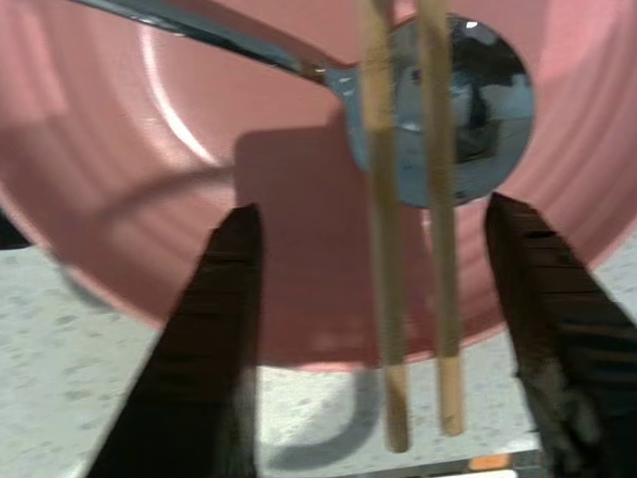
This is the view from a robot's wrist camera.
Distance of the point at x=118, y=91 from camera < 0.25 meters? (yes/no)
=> Yes
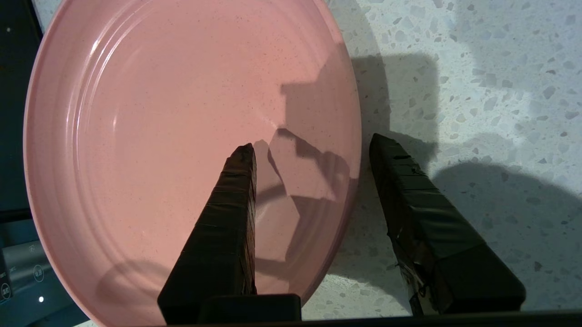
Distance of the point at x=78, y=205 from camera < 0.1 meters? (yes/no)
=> No
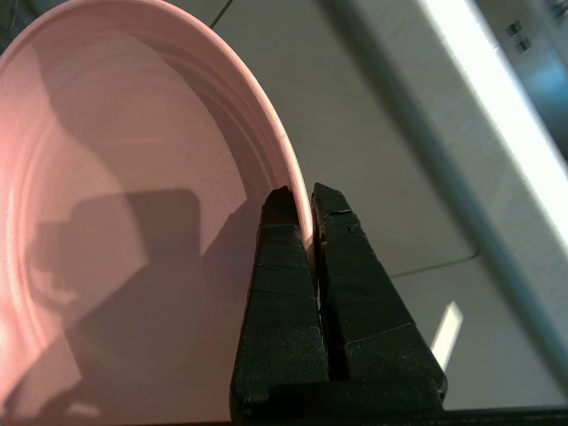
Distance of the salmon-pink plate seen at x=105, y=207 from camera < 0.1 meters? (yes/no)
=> No
